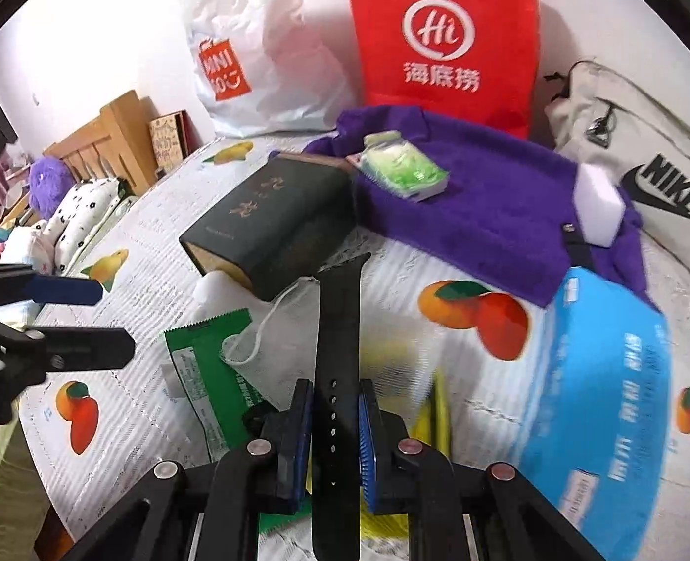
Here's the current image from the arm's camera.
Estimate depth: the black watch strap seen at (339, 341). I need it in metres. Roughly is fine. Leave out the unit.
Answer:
0.12
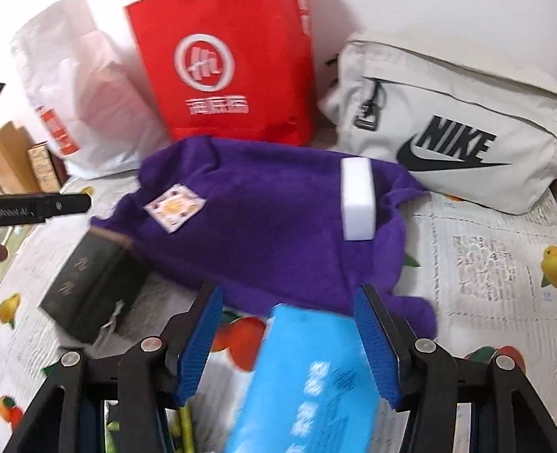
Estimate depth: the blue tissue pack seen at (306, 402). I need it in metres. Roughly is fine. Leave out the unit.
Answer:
0.15
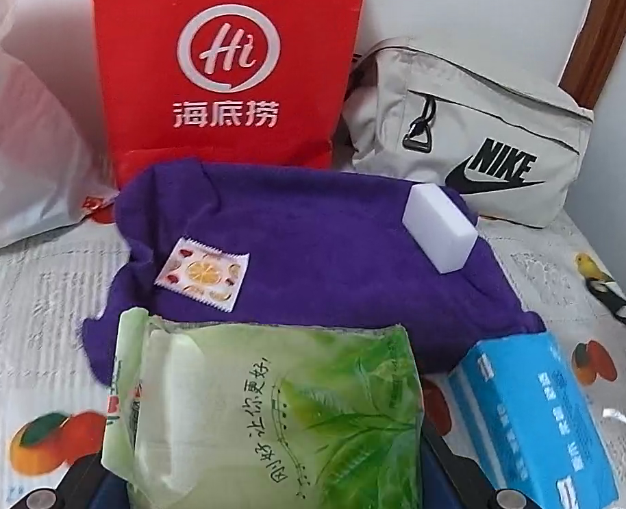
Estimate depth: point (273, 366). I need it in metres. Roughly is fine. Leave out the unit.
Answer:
0.10
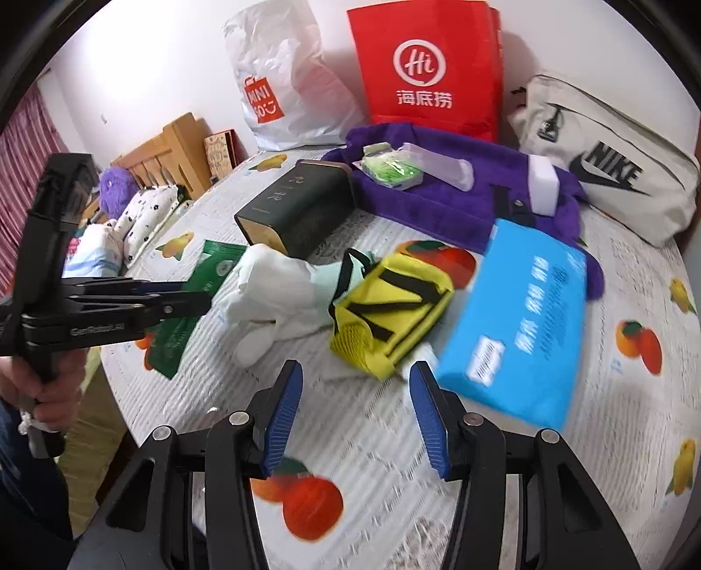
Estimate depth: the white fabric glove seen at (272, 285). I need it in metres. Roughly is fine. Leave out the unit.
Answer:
0.24
